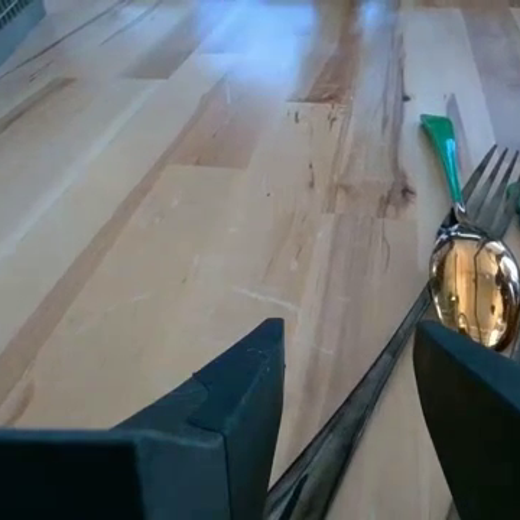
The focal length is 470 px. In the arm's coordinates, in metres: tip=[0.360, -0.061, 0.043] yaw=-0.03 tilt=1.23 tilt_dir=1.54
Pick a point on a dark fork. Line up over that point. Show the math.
Dark fork: pixel (369, 390)
Going straight down, the gripper lands at: (332, 445)
Offset right in the picture ≈ 0.013 m
Offset up in the picture ≈ 0.018 m
Picture right, in the arm's axes = (cos(yaw), sin(yaw)) = (cos(-0.03), sin(-0.03)) = (1.000, -0.030)
Picture up, in the arm's axes = (-sin(yaw), cos(yaw)) = (0.030, 1.000)
Move = offset right * picture right + offset up * picture up = 0.013 * (1.000, -0.030) + 0.018 * (0.030, 1.000) = (0.014, 0.018) m
Goal = tip + move = (0.360, -0.061) + (0.014, 0.018) = (0.374, -0.043) m
Distance to move = sqrt(0.014^2 + 0.018^2) = 0.023 m
Already lined up (within 0.02 m)? 0.023 >= 0.02, so no
